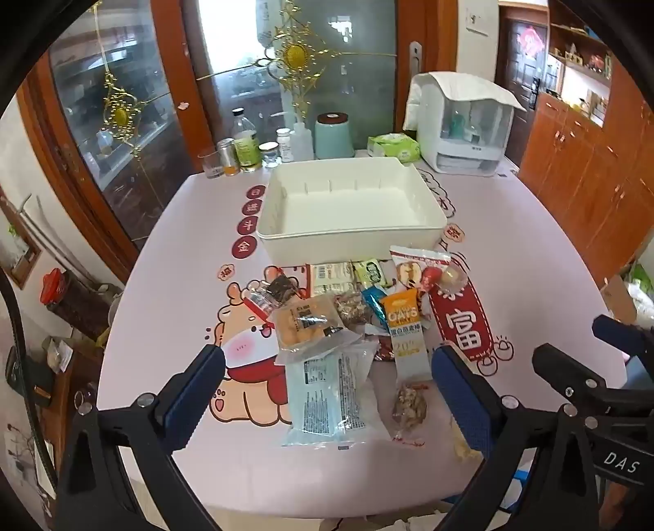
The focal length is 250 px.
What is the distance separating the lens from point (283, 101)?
2.031ft

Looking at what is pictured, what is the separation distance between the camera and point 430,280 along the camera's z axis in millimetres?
336

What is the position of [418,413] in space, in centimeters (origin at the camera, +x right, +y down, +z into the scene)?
(11.6, 17.0, 26.5)

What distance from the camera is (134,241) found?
3.327 feet

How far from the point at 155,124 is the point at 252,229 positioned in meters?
0.616

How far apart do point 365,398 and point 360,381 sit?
0.022 metres

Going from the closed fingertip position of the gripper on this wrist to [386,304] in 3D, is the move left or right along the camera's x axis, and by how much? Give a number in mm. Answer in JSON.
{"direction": "right", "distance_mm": 83}

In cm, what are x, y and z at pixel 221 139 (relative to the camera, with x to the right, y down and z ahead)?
(-34.3, -45.4, 68.8)

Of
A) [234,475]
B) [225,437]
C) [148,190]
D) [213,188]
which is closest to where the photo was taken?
[234,475]

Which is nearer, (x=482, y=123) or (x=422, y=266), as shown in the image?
(x=422, y=266)

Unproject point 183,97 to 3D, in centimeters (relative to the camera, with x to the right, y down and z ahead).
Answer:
(-43.1, -54.4, 52.6)

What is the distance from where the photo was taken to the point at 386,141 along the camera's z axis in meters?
0.629

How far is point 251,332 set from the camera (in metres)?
0.379

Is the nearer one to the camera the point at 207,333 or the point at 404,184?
the point at 207,333

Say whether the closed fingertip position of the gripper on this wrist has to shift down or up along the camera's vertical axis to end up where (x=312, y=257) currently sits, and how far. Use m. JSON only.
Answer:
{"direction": "up", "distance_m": 0.068}

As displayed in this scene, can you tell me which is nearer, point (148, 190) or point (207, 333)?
point (207, 333)

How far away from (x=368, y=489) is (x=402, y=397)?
0.135m

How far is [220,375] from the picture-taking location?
0.334 feet

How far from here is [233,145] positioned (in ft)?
2.066

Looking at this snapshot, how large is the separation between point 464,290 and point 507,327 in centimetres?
10.7

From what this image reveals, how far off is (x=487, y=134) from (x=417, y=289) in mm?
560

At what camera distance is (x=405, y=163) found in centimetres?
66.5

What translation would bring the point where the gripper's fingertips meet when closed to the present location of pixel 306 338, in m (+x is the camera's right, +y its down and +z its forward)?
(-0.023, 0.041, 0.172)

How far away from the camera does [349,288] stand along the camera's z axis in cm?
39.9

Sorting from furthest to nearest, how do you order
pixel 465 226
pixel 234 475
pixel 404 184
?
pixel 404 184
pixel 465 226
pixel 234 475

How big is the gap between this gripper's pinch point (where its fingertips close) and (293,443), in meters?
0.209

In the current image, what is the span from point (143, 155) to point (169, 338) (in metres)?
0.773
